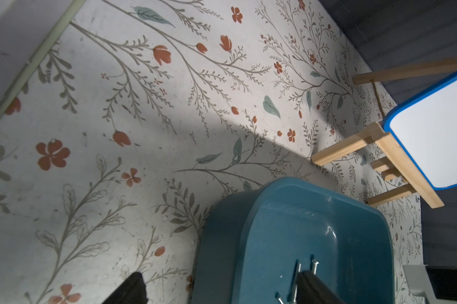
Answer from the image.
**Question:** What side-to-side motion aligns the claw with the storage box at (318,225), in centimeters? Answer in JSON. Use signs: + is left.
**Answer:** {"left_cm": -12.7}

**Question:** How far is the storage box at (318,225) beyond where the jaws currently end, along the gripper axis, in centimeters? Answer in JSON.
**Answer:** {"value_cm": 13.0}

